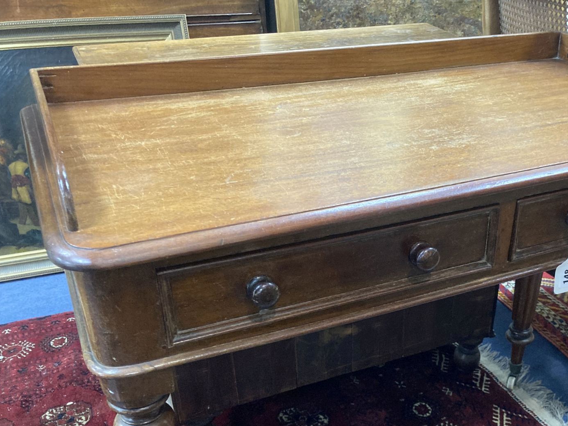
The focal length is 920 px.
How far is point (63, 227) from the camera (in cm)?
102.8
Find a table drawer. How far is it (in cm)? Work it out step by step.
Pixel: (322, 272)
Opposite edges: (163, 309), (494, 233)
Apparent size = sqrt((494 - 163)**2 + (309 - 233)**2) = 340 px
True size ~ 42.0 cm
Distance = focal length * true size / apparent size = 920 * 42.0 / 340 = 113.6 cm
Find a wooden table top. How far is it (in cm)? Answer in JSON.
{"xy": [358, 131], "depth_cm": 129.1}
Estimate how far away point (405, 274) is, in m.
1.196
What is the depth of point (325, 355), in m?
1.848
